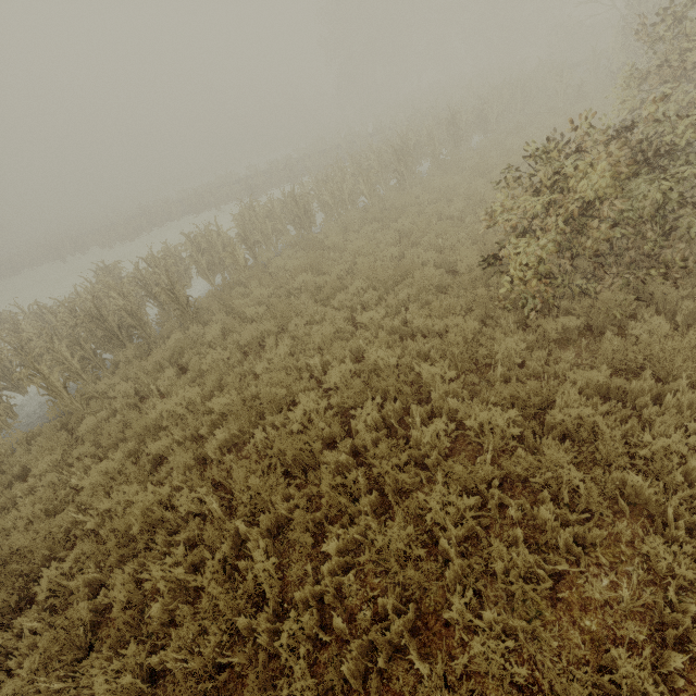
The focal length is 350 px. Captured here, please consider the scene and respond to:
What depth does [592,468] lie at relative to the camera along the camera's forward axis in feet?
12.6

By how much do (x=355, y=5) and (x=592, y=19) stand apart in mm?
21848

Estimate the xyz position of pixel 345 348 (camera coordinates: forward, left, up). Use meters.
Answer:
(6.54, 0.05, -0.01)

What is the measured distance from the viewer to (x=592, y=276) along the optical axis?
5.75m

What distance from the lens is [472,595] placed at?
3.29 m

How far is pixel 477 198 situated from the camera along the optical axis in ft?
32.4

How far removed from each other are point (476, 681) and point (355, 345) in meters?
4.73

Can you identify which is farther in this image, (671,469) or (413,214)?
(413,214)

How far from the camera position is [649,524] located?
328cm

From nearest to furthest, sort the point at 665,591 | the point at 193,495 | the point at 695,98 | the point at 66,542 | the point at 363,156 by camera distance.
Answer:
the point at 665,591 → the point at 193,495 → the point at 66,542 → the point at 695,98 → the point at 363,156

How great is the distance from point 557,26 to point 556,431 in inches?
1373

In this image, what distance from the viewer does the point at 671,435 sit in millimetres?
3570

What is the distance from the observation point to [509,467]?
3898mm

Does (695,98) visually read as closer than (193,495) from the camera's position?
No

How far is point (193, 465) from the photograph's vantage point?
5.61 m

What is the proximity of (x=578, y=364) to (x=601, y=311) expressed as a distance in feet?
2.77

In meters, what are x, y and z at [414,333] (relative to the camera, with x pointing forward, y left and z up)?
(6.48, -1.25, 0.27)

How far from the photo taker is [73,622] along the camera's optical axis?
13.4ft

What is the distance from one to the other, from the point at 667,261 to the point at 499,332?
255 cm

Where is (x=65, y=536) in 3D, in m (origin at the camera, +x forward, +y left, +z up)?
(5.48, 4.44, -2.97)

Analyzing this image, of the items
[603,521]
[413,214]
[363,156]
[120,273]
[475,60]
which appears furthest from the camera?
[475,60]

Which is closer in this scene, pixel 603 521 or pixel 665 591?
pixel 665 591
